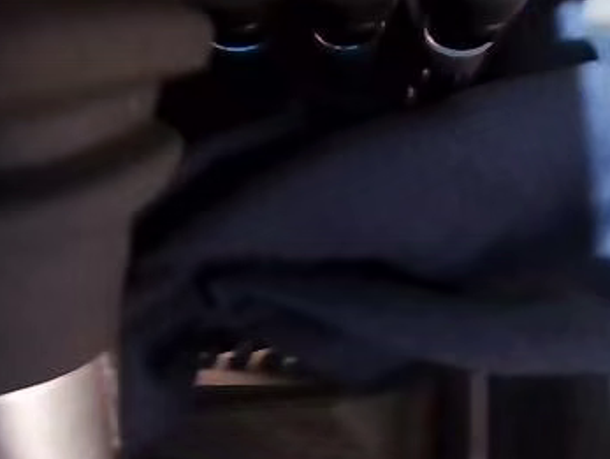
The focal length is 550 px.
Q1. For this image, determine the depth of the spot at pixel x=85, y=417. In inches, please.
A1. Around 2.8 inches

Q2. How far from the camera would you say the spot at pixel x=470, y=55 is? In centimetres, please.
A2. Around 10.4 centimetres

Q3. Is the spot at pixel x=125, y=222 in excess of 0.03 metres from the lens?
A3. Yes

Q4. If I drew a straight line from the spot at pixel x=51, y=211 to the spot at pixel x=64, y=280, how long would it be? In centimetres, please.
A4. Around 1.0 centimetres

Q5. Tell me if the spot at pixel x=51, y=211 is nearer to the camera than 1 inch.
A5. No

